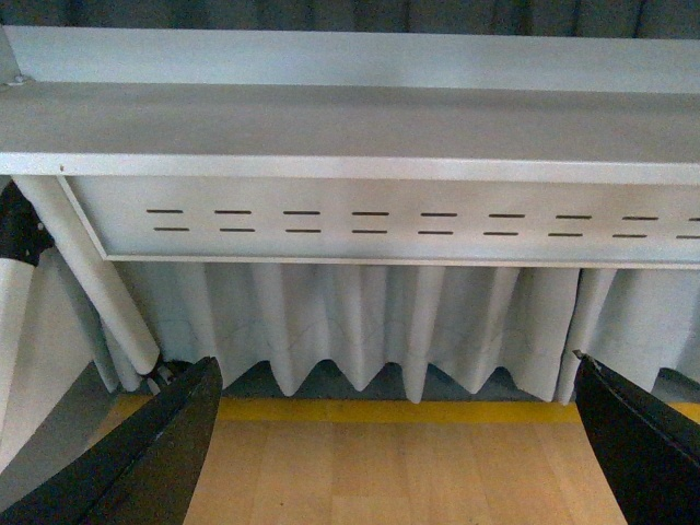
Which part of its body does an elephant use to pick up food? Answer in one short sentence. An elephant picks up food with its trunk.
I'd like to know the distance between the spot at pixel (557, 341) and the point located at (394, 471). (in cm) No need to be exact. Don't use digits. thirty-five centimetres
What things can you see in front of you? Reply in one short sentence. I see a pale grey flat surface, a slotted white panel, pleated curtains, a wooden surface with a yellow stripe, a white pole and my black gripper fingers.
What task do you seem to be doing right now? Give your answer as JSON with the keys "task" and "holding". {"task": "unclear, no object is being handled", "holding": null}
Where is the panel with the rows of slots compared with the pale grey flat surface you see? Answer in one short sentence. The slotted panel is just below the pale grey flat surface.
Which is nearer to the camera, would you say: the spot at pixel (557, 341) or the spot at pixel (646, 405)? the spot at pixel (646, 405)
